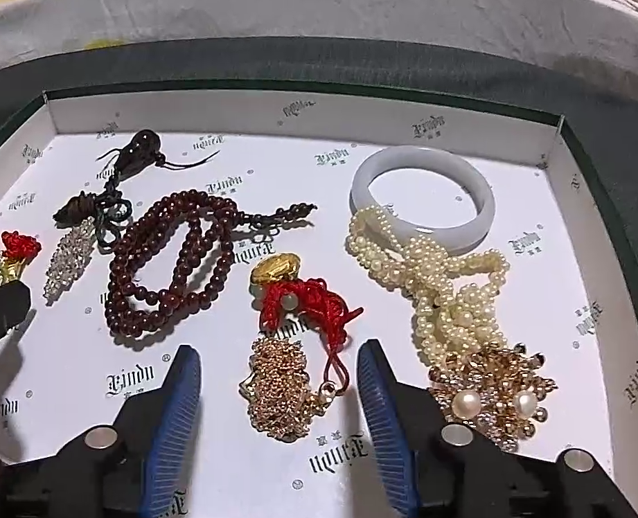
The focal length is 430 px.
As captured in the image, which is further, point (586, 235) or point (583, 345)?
point (586, 235)

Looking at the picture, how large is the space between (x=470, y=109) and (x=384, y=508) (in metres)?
0.189

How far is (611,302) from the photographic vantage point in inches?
5.56

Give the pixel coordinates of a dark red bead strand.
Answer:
(170, 264)

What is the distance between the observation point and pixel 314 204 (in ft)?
0.597

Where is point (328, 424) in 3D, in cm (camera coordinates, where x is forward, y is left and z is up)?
(12.9, -0.4, -5.3)

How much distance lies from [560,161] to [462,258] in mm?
94

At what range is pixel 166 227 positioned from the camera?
0.580 ft

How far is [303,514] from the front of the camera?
10.9cm

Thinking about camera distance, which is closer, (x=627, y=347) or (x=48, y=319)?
(x=627, y=347)

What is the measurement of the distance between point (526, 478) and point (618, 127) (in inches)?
13.87

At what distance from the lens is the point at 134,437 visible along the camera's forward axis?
7.5 centimetres

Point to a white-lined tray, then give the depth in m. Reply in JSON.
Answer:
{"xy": [600, 271], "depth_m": 0.153}

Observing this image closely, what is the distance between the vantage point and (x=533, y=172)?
21.4 cm

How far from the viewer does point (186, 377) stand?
0.338 feet

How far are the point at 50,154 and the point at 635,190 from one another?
39.0cm

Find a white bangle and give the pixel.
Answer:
(423, 195)

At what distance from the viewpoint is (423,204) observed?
0.640ft

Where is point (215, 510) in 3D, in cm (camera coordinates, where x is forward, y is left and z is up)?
(10.9, 2.9, -7.6)

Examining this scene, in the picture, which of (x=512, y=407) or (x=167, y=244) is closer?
(x=512, y=407)
